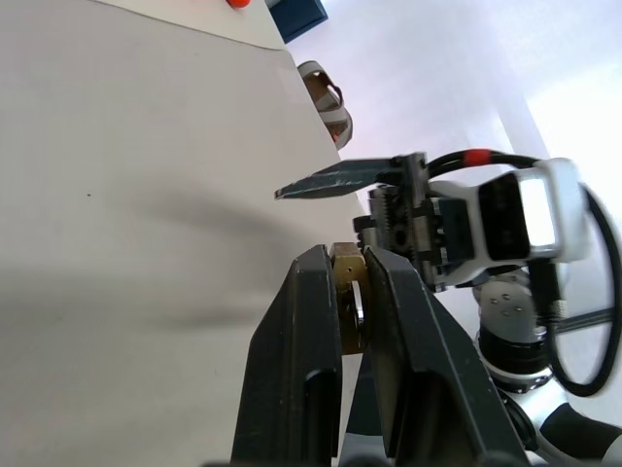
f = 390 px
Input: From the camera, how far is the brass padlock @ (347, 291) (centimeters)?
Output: 9
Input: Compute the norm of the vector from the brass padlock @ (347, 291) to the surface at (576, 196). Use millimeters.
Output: 139
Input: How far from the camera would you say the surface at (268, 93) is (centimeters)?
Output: 50
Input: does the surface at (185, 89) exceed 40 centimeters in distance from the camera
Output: nope
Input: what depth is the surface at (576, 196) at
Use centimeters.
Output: 17
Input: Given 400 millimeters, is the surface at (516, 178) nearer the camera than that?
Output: yep
